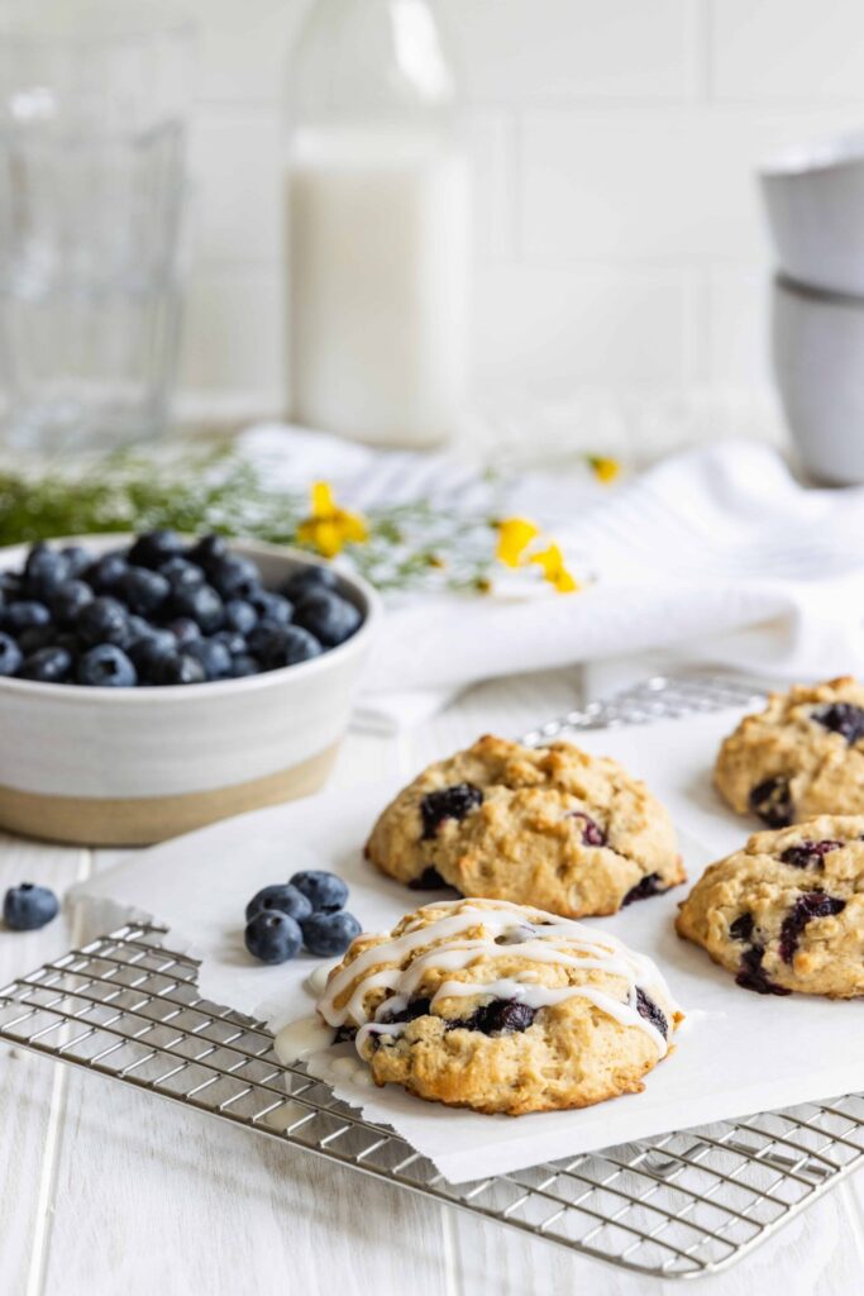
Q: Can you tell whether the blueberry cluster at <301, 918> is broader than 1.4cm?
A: yes
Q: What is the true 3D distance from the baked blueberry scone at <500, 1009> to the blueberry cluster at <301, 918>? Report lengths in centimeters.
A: ~8cm
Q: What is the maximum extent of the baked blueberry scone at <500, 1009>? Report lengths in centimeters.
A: ~8cm
